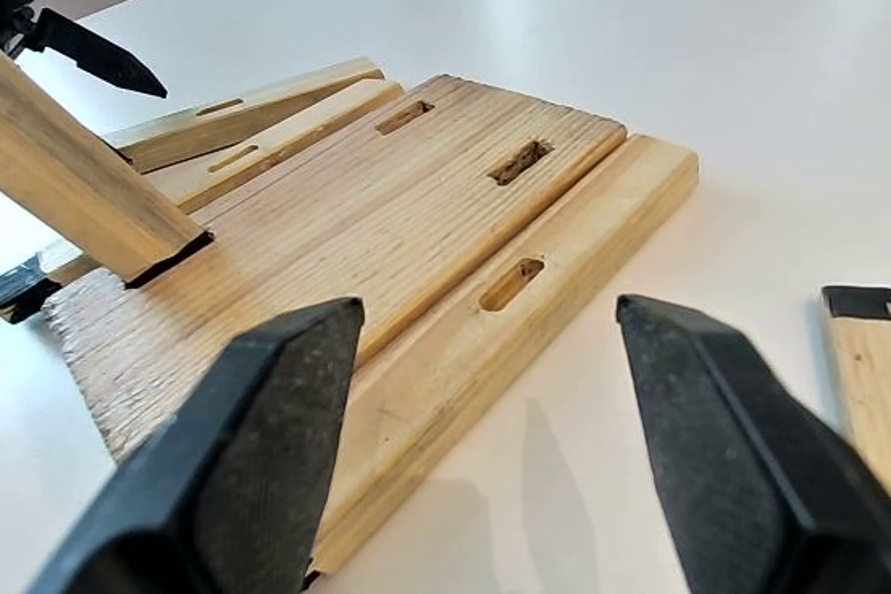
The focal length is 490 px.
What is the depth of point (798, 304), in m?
0.17
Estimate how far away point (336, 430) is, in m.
0.09
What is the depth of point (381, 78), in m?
0.31
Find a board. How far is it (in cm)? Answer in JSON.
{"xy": [399, 204], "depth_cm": 20.1}
